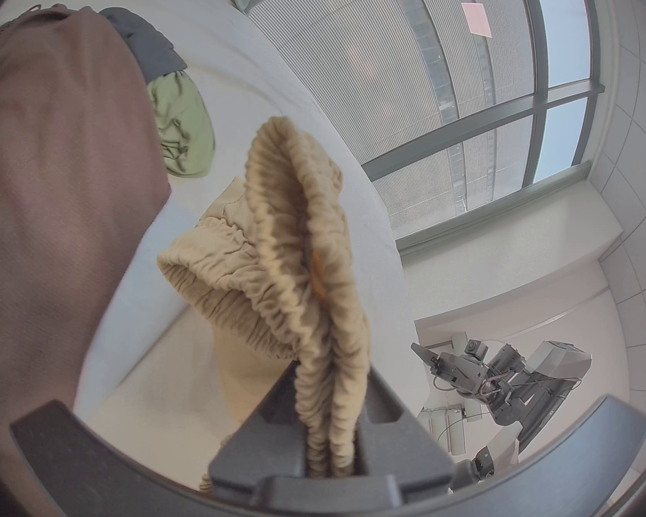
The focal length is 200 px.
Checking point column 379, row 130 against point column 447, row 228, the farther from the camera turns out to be point column 447, row 228.
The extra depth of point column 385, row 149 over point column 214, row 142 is 112 centimeters.
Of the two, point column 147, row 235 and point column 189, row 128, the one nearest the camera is point column 147, row 235.
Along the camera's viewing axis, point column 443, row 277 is 187 centimeters out.
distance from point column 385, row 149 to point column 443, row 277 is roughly 139 centimeters
